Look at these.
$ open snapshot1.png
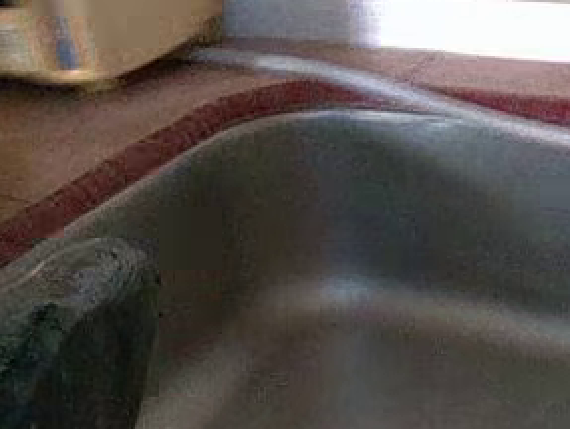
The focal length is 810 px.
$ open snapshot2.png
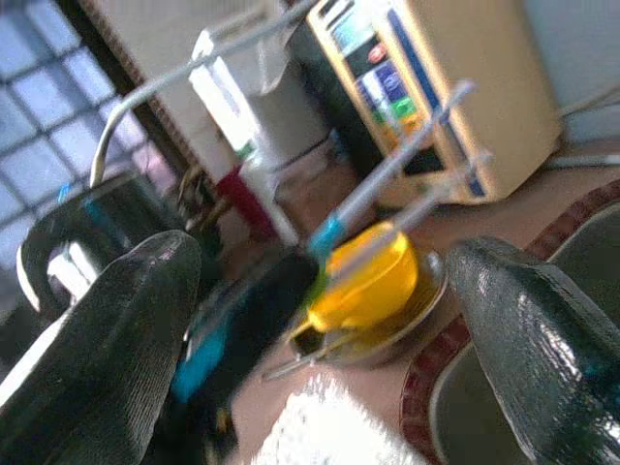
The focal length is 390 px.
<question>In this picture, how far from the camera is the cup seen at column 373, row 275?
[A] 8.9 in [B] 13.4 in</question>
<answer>B</answer>
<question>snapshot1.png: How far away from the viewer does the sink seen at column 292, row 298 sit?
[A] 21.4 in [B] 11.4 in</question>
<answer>A</answer>
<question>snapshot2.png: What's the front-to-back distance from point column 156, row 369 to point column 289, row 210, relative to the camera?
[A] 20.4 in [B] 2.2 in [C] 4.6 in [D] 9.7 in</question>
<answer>A</answer>
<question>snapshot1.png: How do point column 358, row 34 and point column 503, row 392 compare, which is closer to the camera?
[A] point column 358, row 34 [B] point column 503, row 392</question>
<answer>B</answer>
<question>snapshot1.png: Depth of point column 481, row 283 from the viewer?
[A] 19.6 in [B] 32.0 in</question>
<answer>A</answer>
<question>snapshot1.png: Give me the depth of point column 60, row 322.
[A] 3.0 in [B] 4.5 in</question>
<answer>A</answer>
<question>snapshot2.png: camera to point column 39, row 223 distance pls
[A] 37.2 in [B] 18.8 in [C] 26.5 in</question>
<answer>B</answer>
